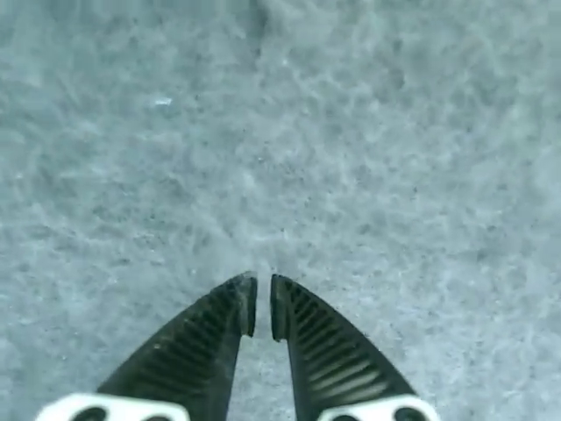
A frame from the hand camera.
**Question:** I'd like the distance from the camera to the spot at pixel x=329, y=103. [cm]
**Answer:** around 12.8 cm

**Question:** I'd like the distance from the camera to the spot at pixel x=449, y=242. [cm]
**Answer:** around 14.0 cm

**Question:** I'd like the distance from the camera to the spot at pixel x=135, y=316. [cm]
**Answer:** around 14.0 cm

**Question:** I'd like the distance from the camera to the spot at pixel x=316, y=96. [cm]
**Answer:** around 12.8 cm

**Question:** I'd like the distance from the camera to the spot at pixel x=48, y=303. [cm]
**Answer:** around 13.8 cm

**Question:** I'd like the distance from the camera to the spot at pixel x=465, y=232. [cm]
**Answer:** around 13.9 cm

